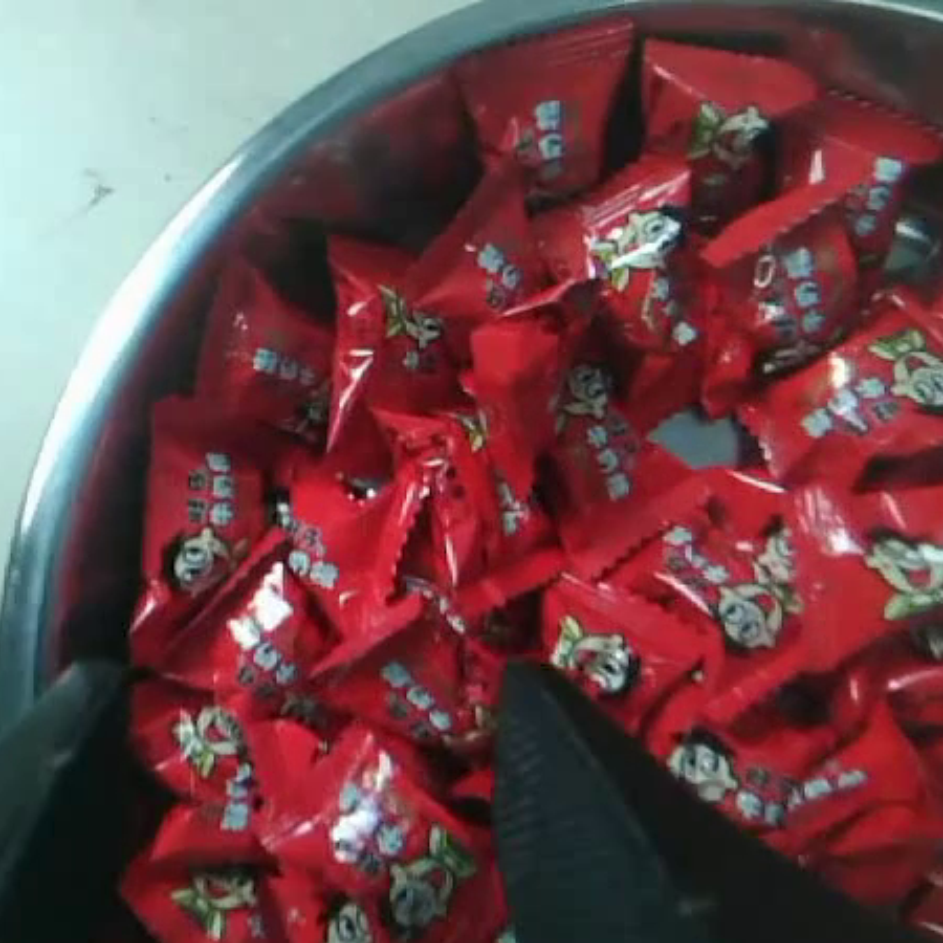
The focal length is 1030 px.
Determine the left-right offset of the steel bowl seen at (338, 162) from the fingertips.

0.2 inches to the right.

you need to point at the steel bowl - up or down in your camera picture?

Up.

What's the forward offset of the steel bowl from the fingertips along the tool axis?

~3.3 inches.

